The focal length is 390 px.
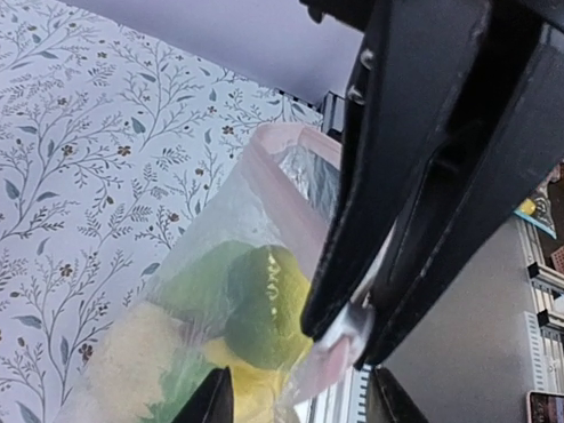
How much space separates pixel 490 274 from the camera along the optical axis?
63.0 centimetres

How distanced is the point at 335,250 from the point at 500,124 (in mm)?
40

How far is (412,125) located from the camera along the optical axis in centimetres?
6.6

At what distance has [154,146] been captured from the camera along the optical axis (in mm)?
499

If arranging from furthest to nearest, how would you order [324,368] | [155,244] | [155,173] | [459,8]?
[155,173], [155,244], [324,368], [459,8]

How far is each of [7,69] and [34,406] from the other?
1.529 ft

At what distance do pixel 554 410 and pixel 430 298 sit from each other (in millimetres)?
685

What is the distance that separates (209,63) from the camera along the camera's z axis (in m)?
0.645

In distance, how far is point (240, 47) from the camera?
67.4 cm

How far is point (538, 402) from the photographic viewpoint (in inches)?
19.34

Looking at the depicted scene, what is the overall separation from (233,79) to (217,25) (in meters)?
0.115

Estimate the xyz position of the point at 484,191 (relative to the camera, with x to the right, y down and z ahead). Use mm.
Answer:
(37, -3, 65)

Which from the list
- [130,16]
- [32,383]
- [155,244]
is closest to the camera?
[32,383]

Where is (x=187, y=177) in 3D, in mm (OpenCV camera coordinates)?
(-122, -43, 494)

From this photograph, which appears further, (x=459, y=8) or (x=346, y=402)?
(x=346, y=402)

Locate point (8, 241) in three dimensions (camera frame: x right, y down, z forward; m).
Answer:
(-0.294, 0.037, 0.349)

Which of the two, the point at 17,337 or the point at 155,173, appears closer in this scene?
the point at 17,337

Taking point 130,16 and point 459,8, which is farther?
point 130,16

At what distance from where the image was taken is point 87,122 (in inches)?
18.66

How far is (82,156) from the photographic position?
17.49 inches

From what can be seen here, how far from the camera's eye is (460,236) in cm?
6.8

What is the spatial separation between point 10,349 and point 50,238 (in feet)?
0.422

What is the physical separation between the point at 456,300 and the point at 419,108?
22.67 inches
